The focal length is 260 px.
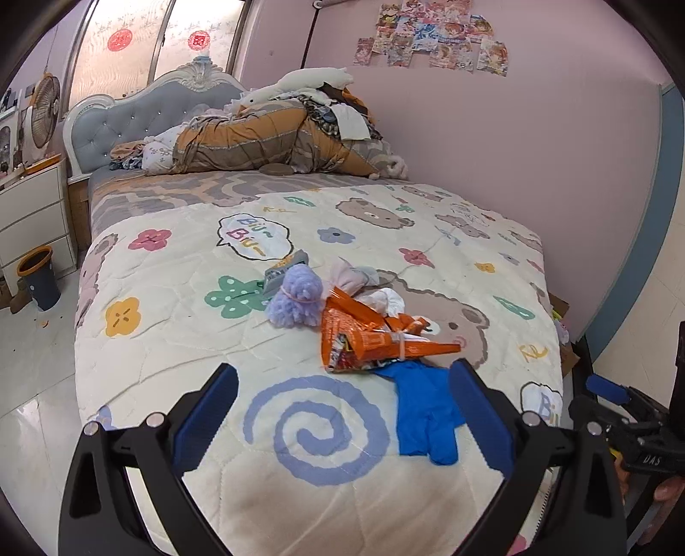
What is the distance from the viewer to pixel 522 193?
1.27 metres

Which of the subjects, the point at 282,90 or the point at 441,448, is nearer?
the point at 441,448

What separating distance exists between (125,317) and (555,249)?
1907 millimetres

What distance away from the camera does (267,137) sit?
41.10 inches

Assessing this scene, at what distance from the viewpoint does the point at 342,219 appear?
64.2cm

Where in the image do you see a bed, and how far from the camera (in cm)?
[180, 274], 31.8 cm

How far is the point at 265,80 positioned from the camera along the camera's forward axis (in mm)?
1687

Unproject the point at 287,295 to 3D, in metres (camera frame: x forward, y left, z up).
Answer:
(0.272, 0.058, -0.005)

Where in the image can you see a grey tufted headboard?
[129, 116]

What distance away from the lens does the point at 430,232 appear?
0.70 m

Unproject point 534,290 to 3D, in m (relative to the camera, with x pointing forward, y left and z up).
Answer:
(0.516, -0.466, 0.001)

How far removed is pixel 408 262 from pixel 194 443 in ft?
1.59

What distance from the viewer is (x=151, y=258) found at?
0.32 m

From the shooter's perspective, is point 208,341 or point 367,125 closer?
point 208,341

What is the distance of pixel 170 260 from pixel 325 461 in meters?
0.34

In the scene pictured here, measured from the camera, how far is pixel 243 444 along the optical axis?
6.54 inches

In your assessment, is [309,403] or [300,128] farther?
[300,128]

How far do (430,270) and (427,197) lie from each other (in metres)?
0.90

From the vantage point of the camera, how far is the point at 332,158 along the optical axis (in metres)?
1.26
